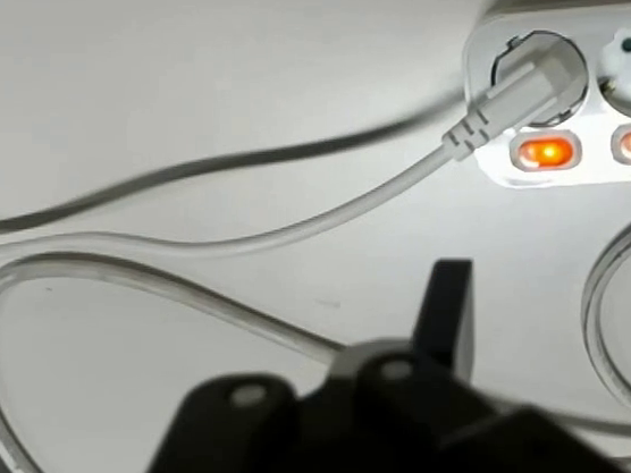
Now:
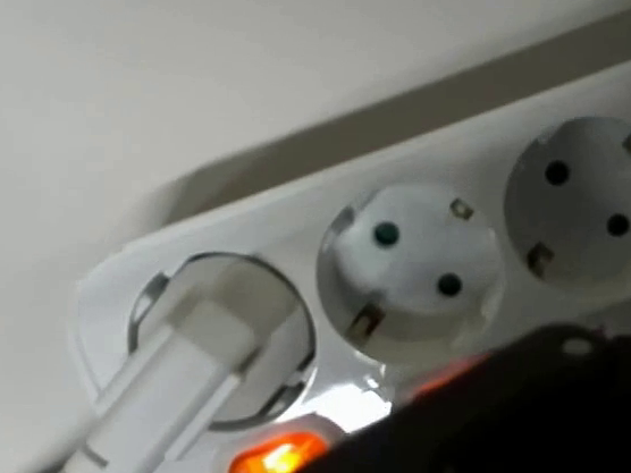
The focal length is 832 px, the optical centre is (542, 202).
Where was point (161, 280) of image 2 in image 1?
[517, 39]
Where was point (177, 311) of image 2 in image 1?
[531, 57]
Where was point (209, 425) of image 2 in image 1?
[531, 120]
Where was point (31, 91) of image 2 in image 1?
out of view
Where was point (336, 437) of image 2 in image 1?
[578, 147]
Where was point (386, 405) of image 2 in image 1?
[609, 135]
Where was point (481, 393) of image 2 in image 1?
on the gripper
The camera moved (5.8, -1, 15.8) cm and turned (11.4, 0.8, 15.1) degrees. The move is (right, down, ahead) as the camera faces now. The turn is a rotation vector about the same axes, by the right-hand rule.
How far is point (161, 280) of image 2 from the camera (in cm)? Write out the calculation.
In image 1: (517, 39)
Lens distortion: small
Corrected for the turn = (517, 39) rotated by (-11.4, -0.8, -15.1) degrees = (487, 218)
Disparity in x = 487 - 161 = 326 px
Pixels from centre = 487 - 542 = -55 px
Depth = (focal length * move right - pixels from centre * move ahead) / disparity = (832 * 5.8 - (-55) * 15.8) / 326 = (4825.6 - (-869)) / 326 = 5694.6 / 326 = 17.5 cm
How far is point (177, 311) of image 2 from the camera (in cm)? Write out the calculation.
In image 1: (531, 57)
Lens distortion: small
Corrected for the turn = (531, 57) rotated by (-11.4, -0.8, -15.1) degrees = (504, 231)
Disparity in x = 504 - 177 = 327 px
Pixels from centre = 504 - 542 = -38 px
Depth = (focal length * move right - pixels from centre * move ahead) / disparity = (832 * 5.8 - (-38) * 15.8) / 327 = (4825.6 - (-600.4)) / 327 = 5426 / 327 = 16.6 cm
